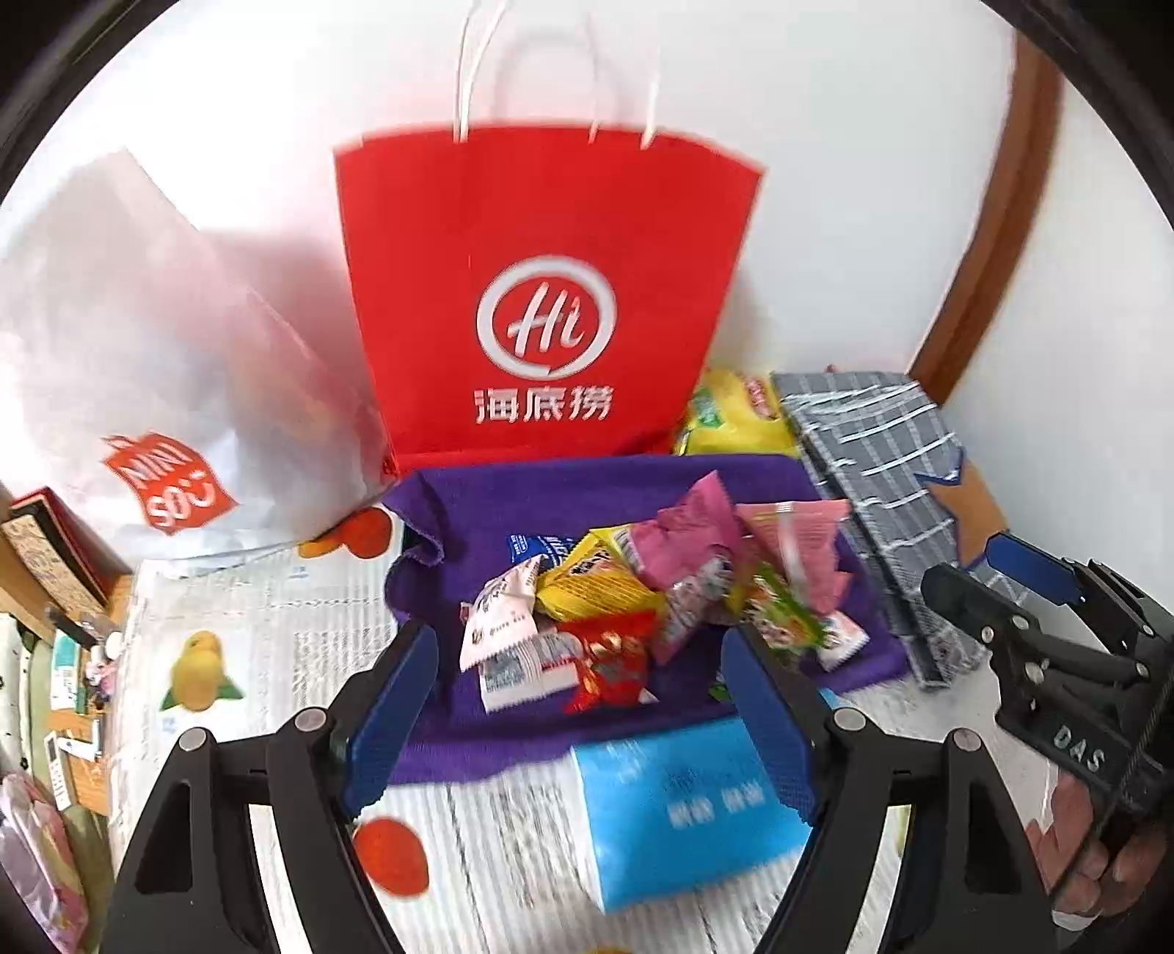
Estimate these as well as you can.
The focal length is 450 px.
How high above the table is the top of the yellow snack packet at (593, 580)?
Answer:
It reaches 6.2 centimeters.
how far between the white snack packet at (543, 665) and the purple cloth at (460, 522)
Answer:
Approximately 13.4 centimeters.
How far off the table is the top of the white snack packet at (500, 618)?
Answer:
It reaches 5.1 centimeters.
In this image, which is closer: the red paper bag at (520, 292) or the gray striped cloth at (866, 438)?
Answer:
The red paper bag sits closer.
